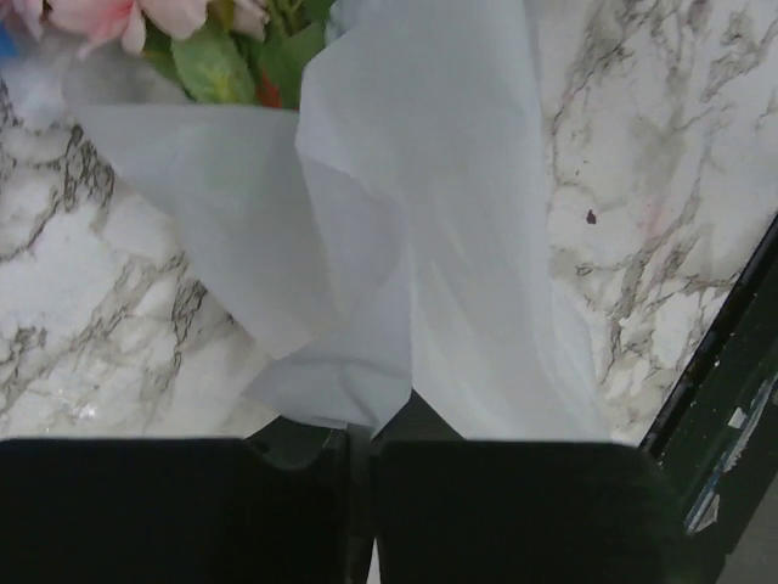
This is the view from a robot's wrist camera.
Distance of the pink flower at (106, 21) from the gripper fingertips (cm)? 15
